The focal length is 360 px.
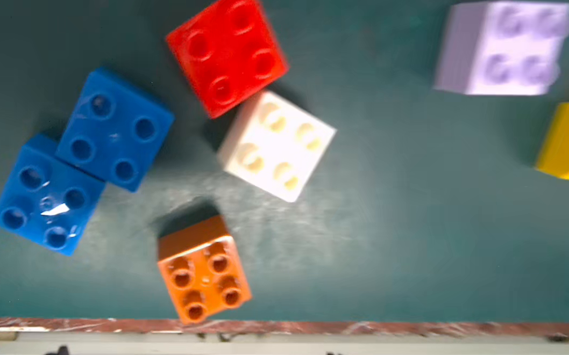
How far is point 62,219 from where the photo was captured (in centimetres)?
11.5

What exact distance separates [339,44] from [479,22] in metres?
0.05

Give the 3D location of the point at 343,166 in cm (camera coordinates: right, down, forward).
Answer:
(2.4, -0.5, 17.0)

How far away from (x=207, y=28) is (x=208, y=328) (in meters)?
0.13

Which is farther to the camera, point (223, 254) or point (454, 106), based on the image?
point (454, 106)

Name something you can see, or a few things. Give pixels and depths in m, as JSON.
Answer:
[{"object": "red brick", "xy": [225, 48], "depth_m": 0.120}]

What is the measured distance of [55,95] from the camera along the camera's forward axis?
119mm

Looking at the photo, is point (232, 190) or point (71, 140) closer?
point (71, 140)

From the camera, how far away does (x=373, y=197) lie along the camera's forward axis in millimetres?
181

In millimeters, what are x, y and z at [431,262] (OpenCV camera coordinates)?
(70, 40, 205)

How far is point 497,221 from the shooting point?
0.686 feet

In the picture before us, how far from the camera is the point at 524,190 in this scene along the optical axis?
208mm

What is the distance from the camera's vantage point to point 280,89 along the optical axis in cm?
14.9

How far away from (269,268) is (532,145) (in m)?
0.13

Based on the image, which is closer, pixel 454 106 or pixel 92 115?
pixel 92 115

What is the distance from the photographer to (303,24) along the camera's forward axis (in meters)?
0.14

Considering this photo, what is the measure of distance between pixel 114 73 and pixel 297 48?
2.81 inches

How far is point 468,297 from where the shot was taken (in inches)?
8.70
